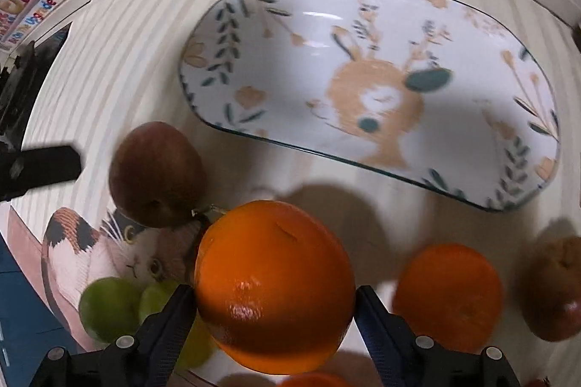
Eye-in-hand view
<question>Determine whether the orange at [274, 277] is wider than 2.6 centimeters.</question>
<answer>Yes.</answer>
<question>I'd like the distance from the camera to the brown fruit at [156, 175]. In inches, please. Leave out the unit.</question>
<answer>5.2</answer>
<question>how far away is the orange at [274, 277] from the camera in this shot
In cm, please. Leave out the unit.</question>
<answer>8.9</answer>
